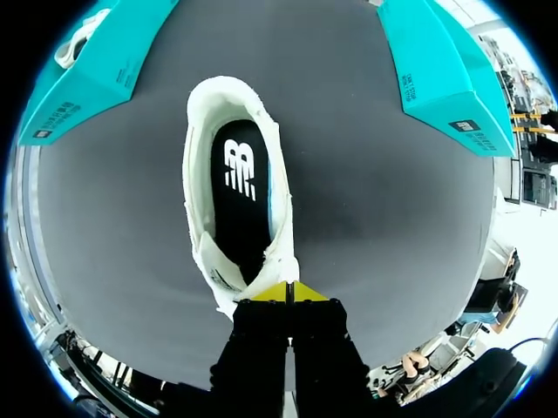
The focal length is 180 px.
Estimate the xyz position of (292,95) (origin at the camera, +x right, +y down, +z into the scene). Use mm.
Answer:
(2, -148, 193)

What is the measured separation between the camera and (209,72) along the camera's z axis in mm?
166

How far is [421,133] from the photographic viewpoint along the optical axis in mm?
236

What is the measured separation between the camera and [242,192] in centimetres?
16.8

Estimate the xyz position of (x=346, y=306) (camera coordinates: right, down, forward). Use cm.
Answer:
(9.3, 15.6, 27.1)

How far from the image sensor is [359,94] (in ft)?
0.677

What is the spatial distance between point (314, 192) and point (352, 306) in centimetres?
20.9

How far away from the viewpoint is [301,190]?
8.62 inches

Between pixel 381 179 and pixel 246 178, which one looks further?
pixel 381 179

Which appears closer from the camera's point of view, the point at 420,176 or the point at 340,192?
the point at 340,192

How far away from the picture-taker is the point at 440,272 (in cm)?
31.9

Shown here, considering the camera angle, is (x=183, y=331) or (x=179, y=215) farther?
(x=183, y=331)

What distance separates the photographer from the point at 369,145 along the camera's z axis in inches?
8.79

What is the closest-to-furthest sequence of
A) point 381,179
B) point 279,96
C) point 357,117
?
point 279,96 < point 357,117 < point 381,179

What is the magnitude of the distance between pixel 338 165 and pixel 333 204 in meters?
0.051

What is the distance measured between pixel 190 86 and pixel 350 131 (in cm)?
22.1

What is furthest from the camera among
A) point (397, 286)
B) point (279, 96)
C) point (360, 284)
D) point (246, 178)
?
point (397, 286)

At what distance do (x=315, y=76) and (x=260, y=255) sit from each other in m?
0.237

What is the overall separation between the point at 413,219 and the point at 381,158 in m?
0.124

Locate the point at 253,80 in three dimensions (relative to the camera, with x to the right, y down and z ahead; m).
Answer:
(-0.047, -0.167, 0.180)

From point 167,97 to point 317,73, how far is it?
0.203 metres

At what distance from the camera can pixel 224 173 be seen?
0.164 metres

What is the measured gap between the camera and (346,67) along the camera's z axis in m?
0.194
